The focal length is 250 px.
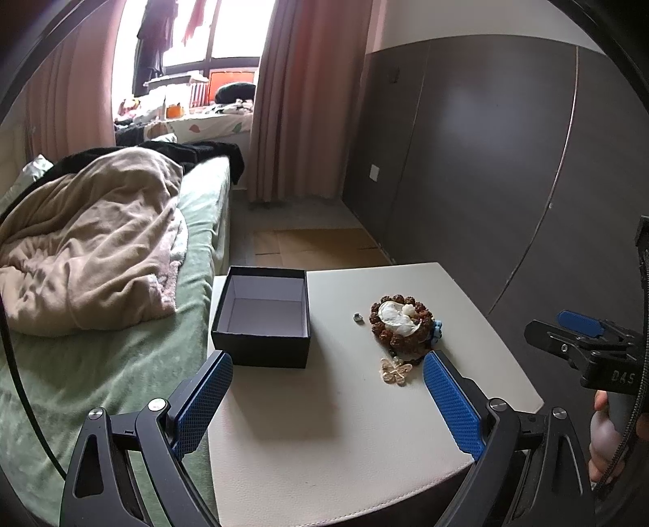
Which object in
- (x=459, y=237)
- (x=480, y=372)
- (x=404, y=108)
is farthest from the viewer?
(x=404, y=108)

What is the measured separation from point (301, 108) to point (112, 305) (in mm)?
1513

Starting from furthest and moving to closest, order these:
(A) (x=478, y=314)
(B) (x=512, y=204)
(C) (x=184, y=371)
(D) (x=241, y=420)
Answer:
(B) (x=512, y=204), (A) (x=478, y=314), (C) (x=184, y=371), (D) (x=241, y=420)

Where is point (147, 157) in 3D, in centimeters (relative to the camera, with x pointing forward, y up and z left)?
(46.9, 32.6, 47.0)

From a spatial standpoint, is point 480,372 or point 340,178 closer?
point 480,372

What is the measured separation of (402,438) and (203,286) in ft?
1.200

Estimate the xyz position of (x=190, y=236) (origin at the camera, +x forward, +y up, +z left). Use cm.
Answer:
(47.8, 9.9, 29.5)

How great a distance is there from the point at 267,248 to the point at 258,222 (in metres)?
0.290

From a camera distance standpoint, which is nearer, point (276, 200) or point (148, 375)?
point (148, 375)

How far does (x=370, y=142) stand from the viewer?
133.3cm

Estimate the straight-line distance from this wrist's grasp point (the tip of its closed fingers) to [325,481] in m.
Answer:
0.158

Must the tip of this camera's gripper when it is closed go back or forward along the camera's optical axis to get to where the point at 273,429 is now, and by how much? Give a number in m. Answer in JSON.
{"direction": "forward", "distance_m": 0.084}

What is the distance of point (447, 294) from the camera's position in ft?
1.365

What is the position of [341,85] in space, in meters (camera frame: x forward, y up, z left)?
(1.196, 1.218, -0.092)

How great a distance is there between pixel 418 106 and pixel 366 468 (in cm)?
125.8

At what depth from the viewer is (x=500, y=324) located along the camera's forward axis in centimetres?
65.9

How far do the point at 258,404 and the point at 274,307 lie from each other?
0.469 ft

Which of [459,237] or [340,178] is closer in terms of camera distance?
[459,237]

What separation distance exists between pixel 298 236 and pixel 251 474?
4.190 ft

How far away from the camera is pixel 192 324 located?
1.015 feet

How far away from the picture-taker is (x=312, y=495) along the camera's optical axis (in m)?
0.165

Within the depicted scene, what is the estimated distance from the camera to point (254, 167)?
4.630 feet

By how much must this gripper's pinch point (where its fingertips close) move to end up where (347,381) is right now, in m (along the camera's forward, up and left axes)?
(0.141, -0.081, -0.024)

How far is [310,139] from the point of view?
1422 millimetres

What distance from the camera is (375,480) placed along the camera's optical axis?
18.0cm

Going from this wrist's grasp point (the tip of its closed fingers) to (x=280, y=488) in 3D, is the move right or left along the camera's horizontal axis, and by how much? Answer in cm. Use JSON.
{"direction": "left", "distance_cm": 4.1}

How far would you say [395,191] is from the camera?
1177mm
